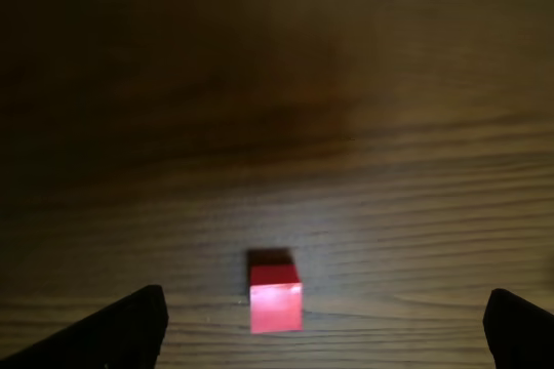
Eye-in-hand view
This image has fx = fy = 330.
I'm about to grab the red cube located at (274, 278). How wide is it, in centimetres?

2.6 centimetres

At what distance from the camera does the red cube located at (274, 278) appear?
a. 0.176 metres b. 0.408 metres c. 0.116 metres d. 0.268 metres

a

